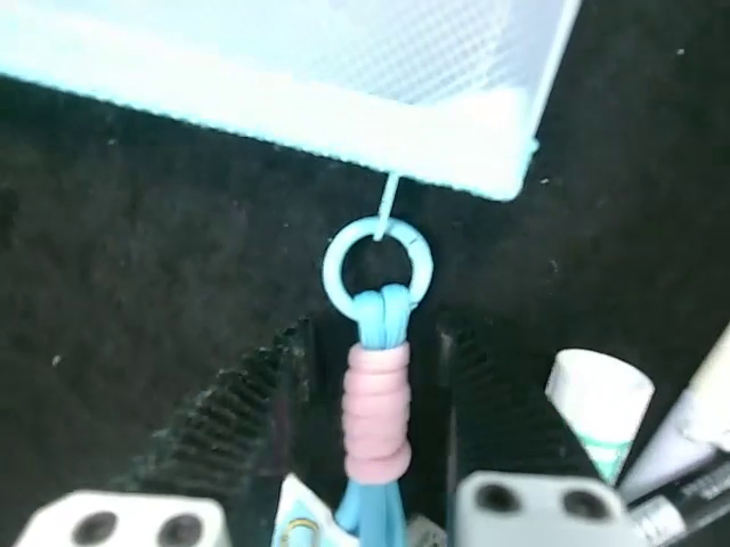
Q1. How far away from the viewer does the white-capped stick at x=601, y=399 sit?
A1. Around 11.1 centimeters.

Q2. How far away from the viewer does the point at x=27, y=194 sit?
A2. Around 11.5 centimeters.

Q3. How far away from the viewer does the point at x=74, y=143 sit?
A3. Around 11.2 centimeters.

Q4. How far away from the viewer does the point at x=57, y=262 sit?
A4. Around 12.0 centimeters.

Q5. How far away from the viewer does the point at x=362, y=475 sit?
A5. Around 11.6 centimeters.

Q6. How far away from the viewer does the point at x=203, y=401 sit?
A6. Around 10.0 centimeters.

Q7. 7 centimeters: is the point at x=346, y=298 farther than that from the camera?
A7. Yep.

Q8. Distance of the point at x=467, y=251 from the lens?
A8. Around 11.8 centimeters.

